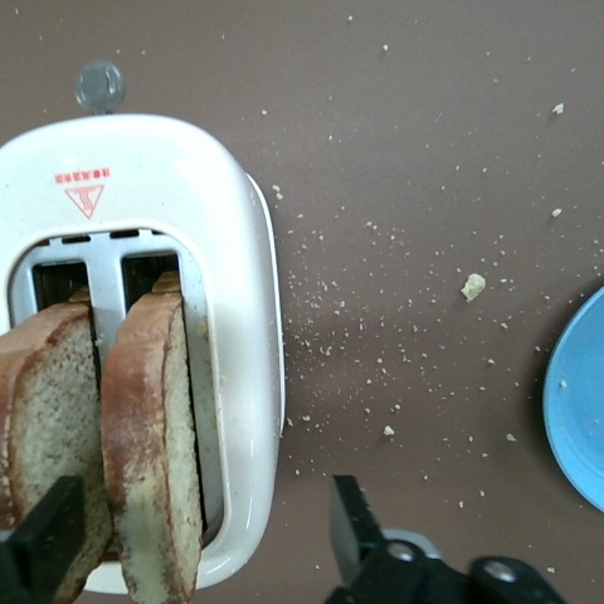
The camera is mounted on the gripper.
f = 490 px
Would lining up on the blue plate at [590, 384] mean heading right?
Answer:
Yes
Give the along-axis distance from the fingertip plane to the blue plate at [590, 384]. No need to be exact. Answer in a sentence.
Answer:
The forward distance from the fingertips along the gripper's pointing direction to the blue plate at [590, 384] is 7 inches.
